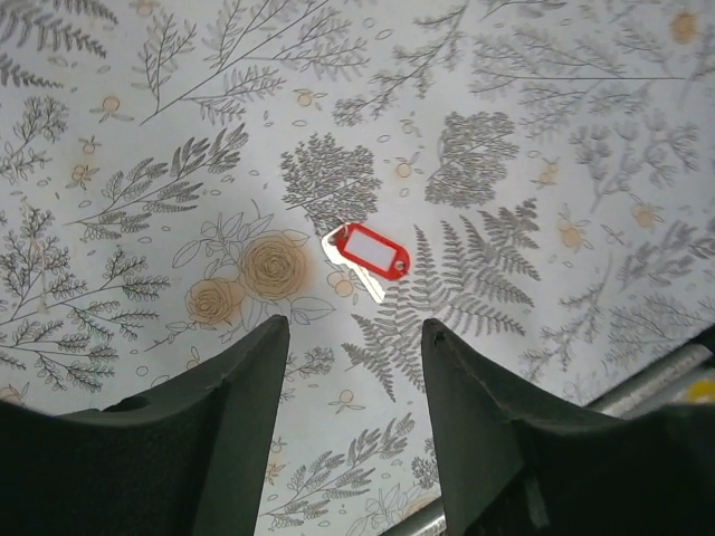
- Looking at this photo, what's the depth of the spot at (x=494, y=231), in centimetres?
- 27.9 cm
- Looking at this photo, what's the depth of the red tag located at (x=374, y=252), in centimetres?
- 26.6 cm
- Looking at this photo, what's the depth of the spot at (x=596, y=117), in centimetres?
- 28.8 cm
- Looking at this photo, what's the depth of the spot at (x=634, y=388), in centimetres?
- 30.1 cm
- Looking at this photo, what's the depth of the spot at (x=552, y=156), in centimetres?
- 28.4 cm
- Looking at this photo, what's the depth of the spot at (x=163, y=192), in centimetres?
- 24.5 cm
